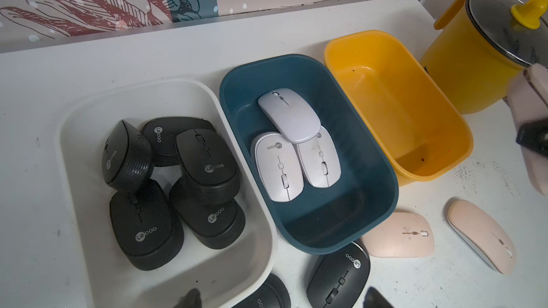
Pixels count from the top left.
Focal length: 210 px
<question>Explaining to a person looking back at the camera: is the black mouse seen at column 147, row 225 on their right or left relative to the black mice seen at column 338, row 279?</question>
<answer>Right</answer>
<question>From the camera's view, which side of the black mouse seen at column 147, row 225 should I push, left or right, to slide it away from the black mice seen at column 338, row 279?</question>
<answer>Right</answer>
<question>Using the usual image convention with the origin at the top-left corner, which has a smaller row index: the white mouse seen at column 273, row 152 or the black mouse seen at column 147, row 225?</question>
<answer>The white mouse</answer>
